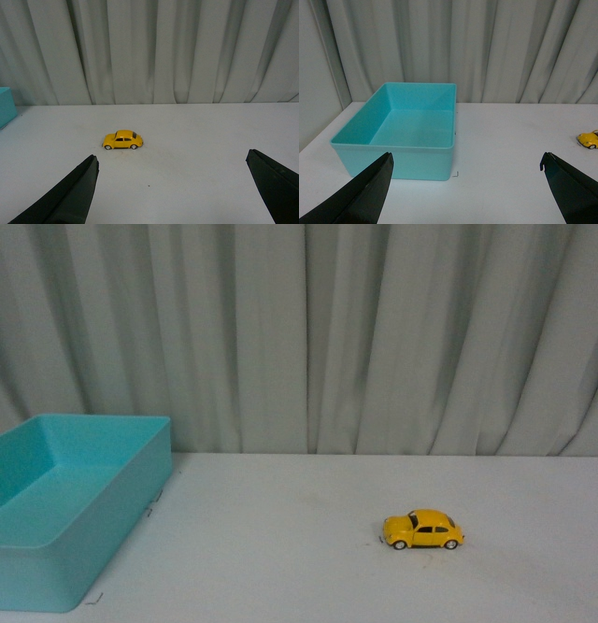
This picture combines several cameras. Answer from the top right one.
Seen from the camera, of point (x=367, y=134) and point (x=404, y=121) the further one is point (x=404, y=121).
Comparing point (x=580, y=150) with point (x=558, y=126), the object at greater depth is point (x=558, y=126).
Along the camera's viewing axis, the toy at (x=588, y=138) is forty-nine centimetres out.
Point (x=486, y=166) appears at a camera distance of forty-four centimetres.
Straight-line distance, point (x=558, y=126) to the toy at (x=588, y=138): ten centimetres.
